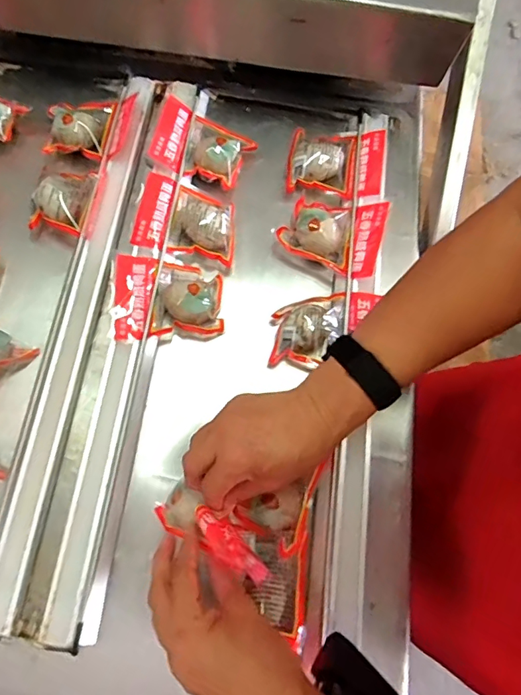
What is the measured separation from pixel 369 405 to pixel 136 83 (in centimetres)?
47.5

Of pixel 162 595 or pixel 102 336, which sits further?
pixel 102 336

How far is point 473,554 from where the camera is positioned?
1.640ft

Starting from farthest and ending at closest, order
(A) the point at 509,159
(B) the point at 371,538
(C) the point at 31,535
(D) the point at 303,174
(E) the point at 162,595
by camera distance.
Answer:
(A) the point at 509,159 > (D) the point at 303,174 > (B) the point at 371,538 > (C) the point at 31,535 > (E) the point at 162,595

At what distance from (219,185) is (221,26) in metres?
0.18

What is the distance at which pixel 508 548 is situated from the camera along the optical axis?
43.7cm

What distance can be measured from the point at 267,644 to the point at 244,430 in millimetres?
145

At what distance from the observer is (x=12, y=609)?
1.362ft

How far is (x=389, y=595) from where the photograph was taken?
477 millimetres

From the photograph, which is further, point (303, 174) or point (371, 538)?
point (303, 174)

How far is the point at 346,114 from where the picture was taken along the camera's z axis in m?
0.58

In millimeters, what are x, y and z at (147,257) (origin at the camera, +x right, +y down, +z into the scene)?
(-121, -97, 487)

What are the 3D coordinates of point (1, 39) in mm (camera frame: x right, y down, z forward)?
(-337, -402, 554)

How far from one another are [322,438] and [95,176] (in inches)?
15.06

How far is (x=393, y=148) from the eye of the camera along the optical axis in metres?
0.59

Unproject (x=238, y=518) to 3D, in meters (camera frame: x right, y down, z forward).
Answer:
(-0.022, 0.157, 0.457)

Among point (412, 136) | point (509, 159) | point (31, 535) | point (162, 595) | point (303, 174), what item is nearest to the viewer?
point (162, 595)

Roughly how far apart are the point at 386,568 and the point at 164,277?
1.189 feet

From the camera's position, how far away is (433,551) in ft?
1.93

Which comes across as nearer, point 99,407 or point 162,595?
point 162,595

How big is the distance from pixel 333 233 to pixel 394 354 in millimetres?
199

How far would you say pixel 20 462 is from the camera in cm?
45.5

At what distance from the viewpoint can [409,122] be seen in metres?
0.60
